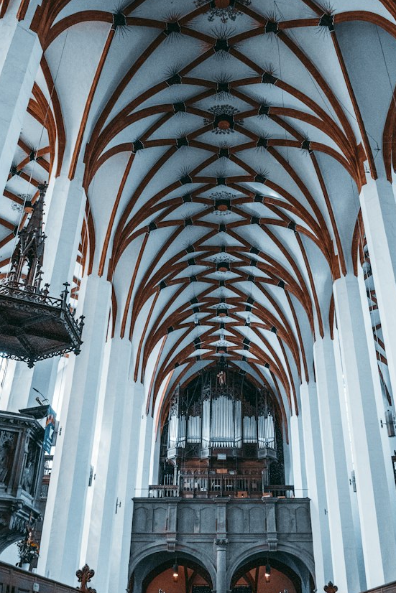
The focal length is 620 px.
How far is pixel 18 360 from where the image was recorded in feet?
33.9

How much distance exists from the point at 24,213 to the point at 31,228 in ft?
26.2

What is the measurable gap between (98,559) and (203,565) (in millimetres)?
6538

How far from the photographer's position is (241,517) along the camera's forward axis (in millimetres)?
22632

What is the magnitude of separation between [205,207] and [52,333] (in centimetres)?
1208

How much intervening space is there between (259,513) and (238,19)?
16781mm

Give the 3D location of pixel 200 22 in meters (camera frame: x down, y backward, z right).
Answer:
(-6.25, -13.73, 0.05)

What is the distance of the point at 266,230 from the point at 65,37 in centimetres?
991

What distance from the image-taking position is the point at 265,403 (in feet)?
102

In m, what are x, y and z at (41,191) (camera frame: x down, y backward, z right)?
(-1.73, -10.06, -2.55)

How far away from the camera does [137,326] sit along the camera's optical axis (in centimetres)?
2299

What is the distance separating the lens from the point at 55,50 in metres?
13.1

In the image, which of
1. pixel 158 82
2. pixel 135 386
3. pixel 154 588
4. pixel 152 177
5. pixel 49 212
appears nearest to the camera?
pixel 49 212

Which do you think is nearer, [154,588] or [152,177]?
[152,177]

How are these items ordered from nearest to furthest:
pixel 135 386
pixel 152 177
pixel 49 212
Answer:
pixel 49 212 < pixel 152 177 < pixel 135 386

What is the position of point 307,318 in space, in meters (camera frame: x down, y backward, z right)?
(0.76, -21.87, 3.93)

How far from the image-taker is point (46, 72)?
1296 cm

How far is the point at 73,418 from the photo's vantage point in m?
14.1

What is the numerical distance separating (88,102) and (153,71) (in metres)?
2.02

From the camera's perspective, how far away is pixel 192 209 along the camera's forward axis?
2036cm

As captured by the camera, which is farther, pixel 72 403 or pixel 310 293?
pixel 310 293

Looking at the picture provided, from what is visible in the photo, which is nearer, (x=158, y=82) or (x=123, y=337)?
(x=158, y=82)

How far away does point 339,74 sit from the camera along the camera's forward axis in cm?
1333
